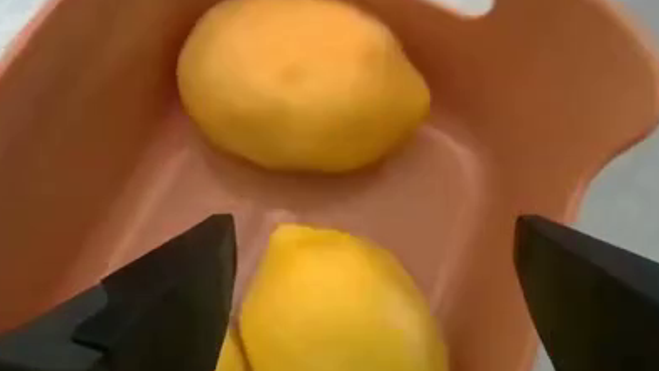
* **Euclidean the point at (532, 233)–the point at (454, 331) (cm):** 8.1
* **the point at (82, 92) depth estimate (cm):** 14.1
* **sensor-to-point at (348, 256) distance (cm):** 14.2
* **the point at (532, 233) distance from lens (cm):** 10.2
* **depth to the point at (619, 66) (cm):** 13.8
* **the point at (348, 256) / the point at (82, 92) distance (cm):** 8.2
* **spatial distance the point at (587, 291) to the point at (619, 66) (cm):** 8.0
